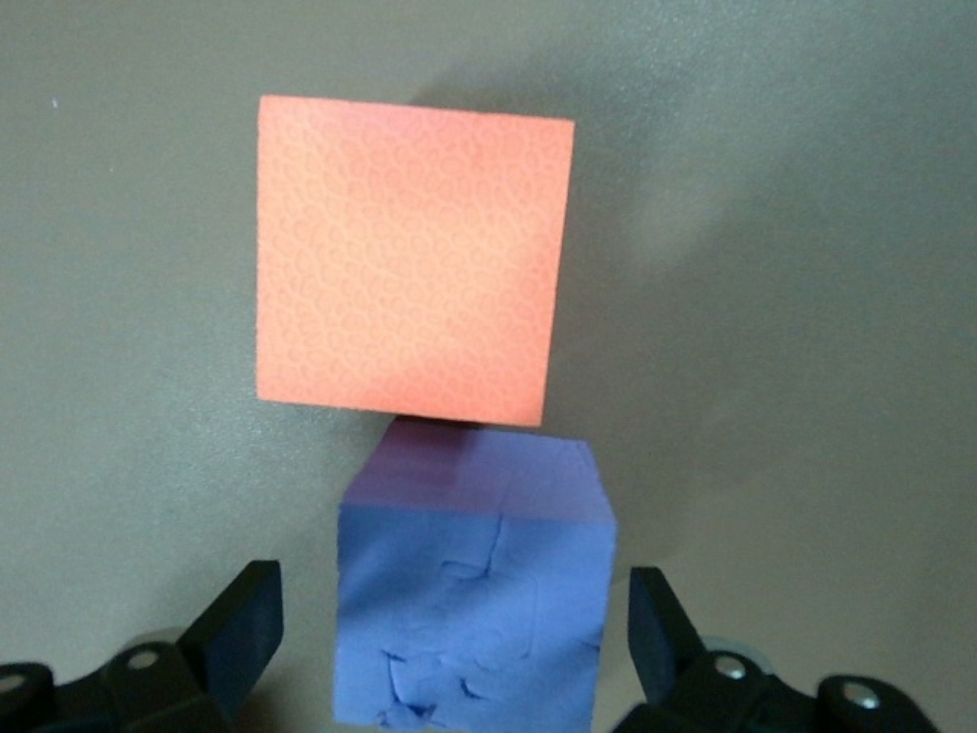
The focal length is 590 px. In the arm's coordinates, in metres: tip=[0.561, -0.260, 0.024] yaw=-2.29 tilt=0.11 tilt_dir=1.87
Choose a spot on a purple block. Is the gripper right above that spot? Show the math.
Purple block: pixel (472, 588)
Going straight down, the gripper lands at: (456, 596)
Offset right in the picture ≈ 0.007 m
Offset up in the picture ≈ 0.019 m
Picture right, in the arm's axes = (cos(yaw), sin(yaw)) = (cos(-2.29), sin(-2.29)) = (-0.659, -0.752)
Picture up, in the arm's axes = (-sin(yaw), cos(yaw)) = (0.752, -0.659)
Move = offset right × picture right + offset up × picture up = 0.007 × (-0.659, -0.752) + 0.019 × (0.752, -0.659) = (0.010, -0.018) m
Goal = tip + move = (0.561, -0.260) + (0.010, -0.018) = (0.571, -0.278) m
Distance to move = √(0.010² + (-0.018)²) = 0.021 m
Lined up (within 0.02 m)? 0.021 ≥ 0.02, so no
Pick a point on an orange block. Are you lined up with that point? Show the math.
Orange block: pixel (411, 255)
Going straight down, the gripper lands at: (456, 596)
Offset right in the picture ≈ -0.002 m
Offset up in the picture ≈ 0.092 m
Picture right, in the arm's axes = (cos(yaw), sin(yaw)) = (cos(-2.29), sin(-2.29)) = (-0.659, -0.752)
Picture up, in the arm's axes = (-sin(yaw), cos(yaw)) = (0.752, -0.659)
Move = offset right × picture right + offset up × picture up = -0.002 × (-0.659, -0.752) + 0.092 × (0.752, -0.659) = (0.071, -0.059) m
Goal = tip + move = (0.561, -0.260) + (0.071, -0.059) = (0.632, -0.319) m
Distance to move = √(0.071² + (-0.059)²) = 0.092 m
Lined up (within 0.02 m)? 0.092 ≥ 0.02, so no
